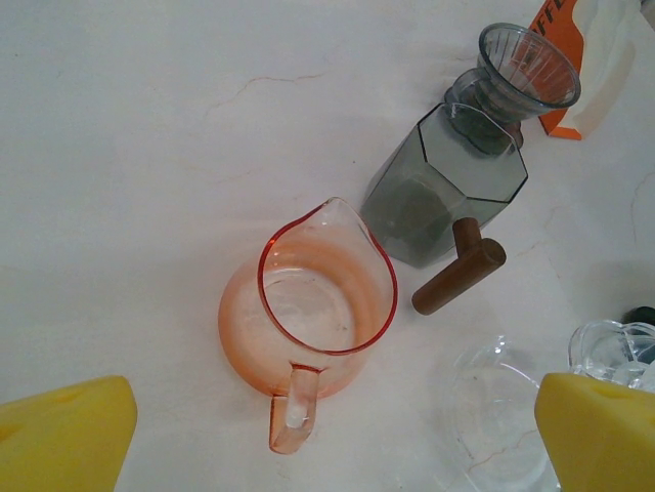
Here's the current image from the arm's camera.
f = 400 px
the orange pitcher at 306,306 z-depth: 286 mm
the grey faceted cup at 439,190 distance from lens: 254 mm
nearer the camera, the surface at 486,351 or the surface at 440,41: the surface at 486,351
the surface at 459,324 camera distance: 316 mm
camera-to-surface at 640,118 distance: 537 mm
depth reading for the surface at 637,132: 519 mm
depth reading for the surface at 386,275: 225 mm
